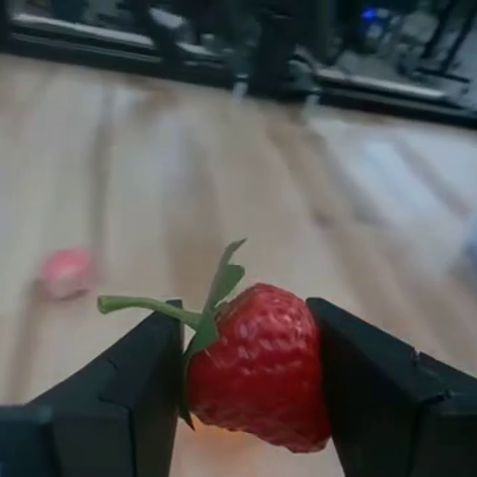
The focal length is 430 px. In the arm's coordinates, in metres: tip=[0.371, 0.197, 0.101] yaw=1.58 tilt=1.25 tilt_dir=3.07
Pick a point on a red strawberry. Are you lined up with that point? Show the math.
Red strawberry: at (257, 365)
Spot straight below the gripper: (246, 315)
Gap right in the image ≈ -0.002 m
Gap up in the image ≈ -0.022 m
Image right, in the arm's axes = (cos(yaw), sin(yaw)) = (cos(1.58), sin(1.58)) = (-0.009, 1.000)
Image up, in the arm's axes = (-sin(yaw), cos(yaw)) = (-1.000, -0.009)
Move = gap right × image right + gap up × image up = -0.002 × (-0.009, 1.000) + (-0.022) × (-1.000, -0.009) = (0.022, -0.002) m
Target = tip + move = (0.371, 0.197) + (0.022, -0.002) = (0.393, 0.195) m
Length of the move = √(0.022² + (-0.002)²) = 0.022 m
Lined up (within 0.02 m)? 0.022 ≥ 0.02, so no
